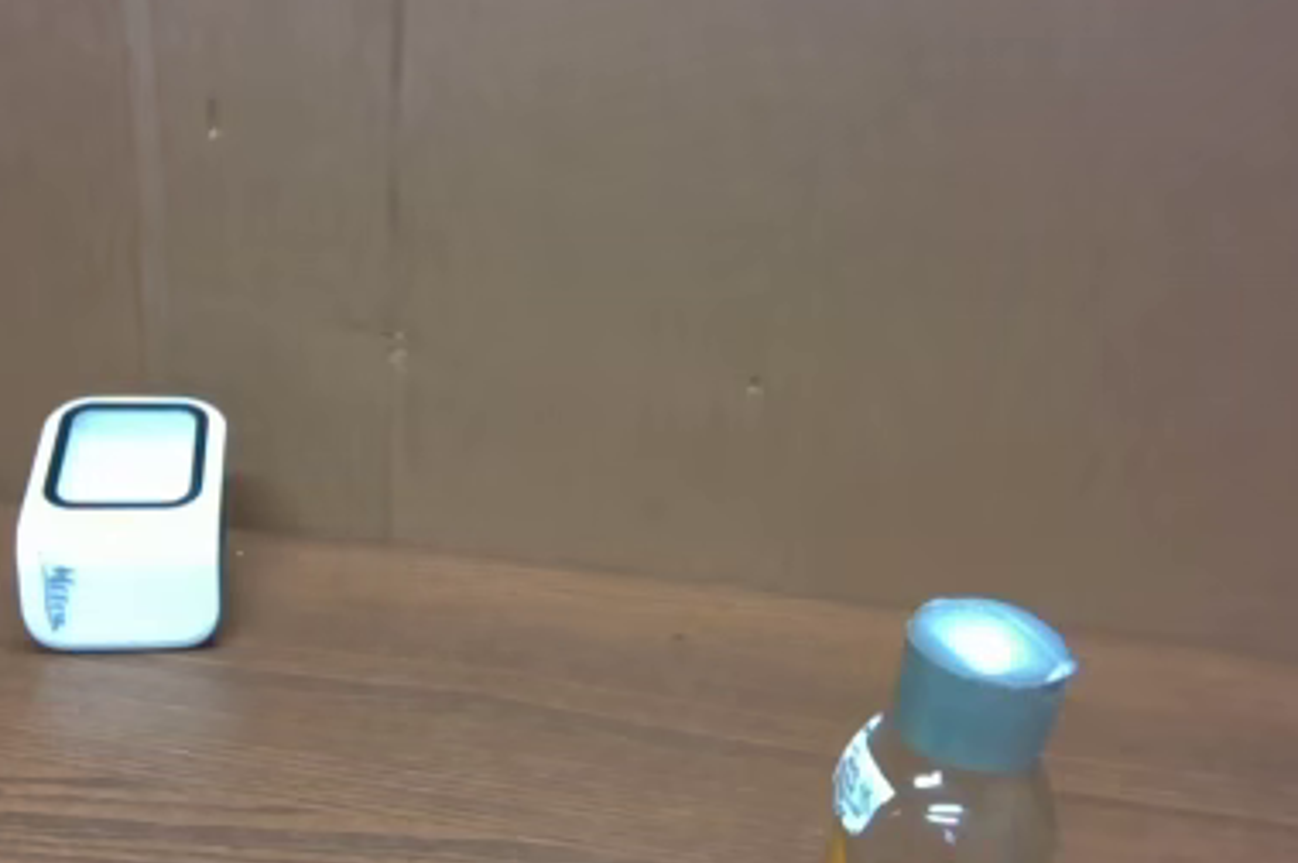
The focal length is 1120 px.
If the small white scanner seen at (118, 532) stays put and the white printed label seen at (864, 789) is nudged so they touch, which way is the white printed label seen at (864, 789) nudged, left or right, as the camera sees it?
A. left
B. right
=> A
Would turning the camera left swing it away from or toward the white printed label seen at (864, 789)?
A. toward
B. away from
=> B
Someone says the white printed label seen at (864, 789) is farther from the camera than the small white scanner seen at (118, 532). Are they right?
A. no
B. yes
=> A
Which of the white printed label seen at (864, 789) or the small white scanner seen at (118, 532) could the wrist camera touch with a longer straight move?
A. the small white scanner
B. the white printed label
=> A
